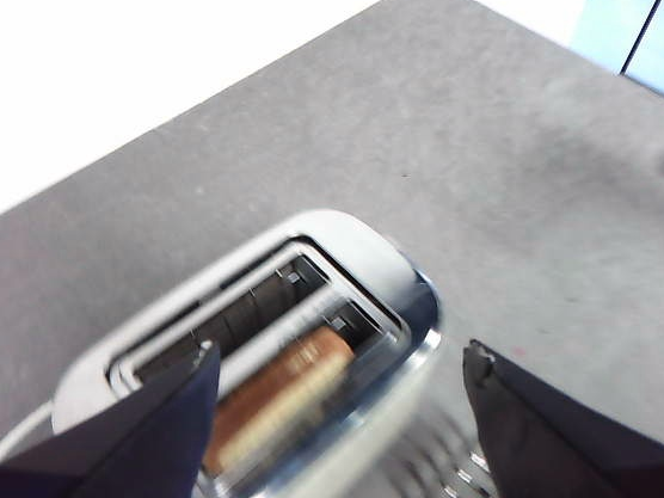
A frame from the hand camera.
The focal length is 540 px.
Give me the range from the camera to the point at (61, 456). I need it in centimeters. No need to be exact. That's 8 cm.
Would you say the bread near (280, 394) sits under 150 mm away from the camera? Nope.
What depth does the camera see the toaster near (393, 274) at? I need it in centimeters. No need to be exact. Its depth is about 39 cm.
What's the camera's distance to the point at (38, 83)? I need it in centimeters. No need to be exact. The depth is 59 cm.
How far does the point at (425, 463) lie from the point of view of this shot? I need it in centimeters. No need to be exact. The depth is 49 cm.
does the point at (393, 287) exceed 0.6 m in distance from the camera Nope.
